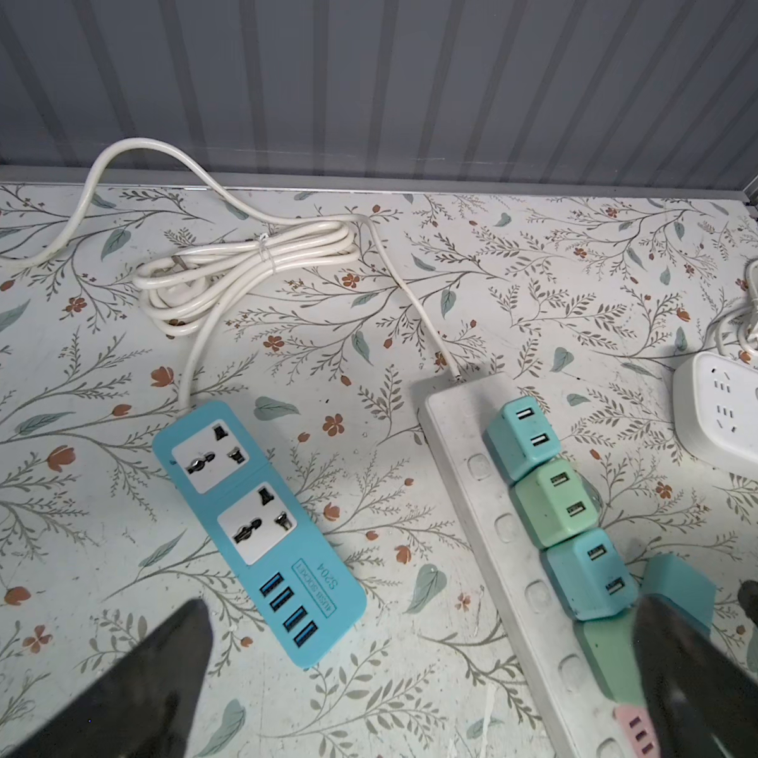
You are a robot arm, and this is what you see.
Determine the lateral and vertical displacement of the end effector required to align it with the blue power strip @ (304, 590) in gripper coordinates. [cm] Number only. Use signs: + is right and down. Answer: [-6.4, 12.1]
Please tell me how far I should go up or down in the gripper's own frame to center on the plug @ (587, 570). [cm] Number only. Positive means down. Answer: 10.8
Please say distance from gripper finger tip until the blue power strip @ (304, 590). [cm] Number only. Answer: 17.3
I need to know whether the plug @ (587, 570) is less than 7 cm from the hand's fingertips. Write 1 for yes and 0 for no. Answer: 0
